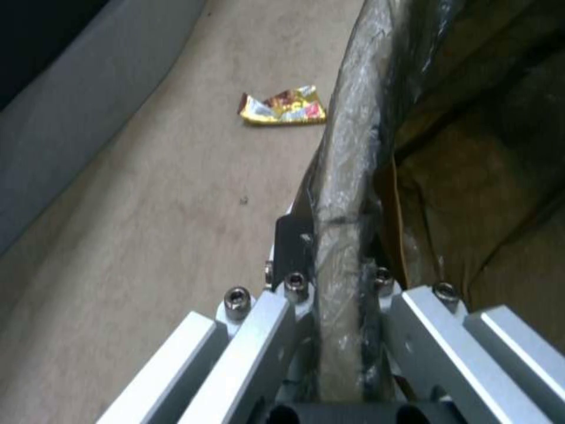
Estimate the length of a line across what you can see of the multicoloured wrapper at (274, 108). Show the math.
Actual size: about 18.9 cm
Opposite edges: (238, 112), (321, 103)
Apparent size = sqrt((321 - 238)^2 + (112 - 103)^2) = 83 px
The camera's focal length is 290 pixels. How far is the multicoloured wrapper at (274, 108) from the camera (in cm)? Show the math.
Depth = focal length * actual size / apparent size = 290 * 18.9 / 83 = 66.0 cm
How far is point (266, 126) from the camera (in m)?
0.67
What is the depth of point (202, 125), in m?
0.70
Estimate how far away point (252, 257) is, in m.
0.51
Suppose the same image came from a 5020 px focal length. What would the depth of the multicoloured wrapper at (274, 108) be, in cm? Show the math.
Depth = focal length * actual size / apparent size = 5020 * 18.9 / 83 = 1143.1 cm
